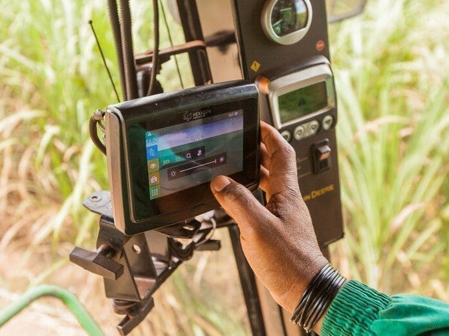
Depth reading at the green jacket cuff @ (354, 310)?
The camera is 27.9 in from the green jacket cuff @ (354, 310).
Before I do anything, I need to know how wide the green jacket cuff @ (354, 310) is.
My estimate is 2.8 in.
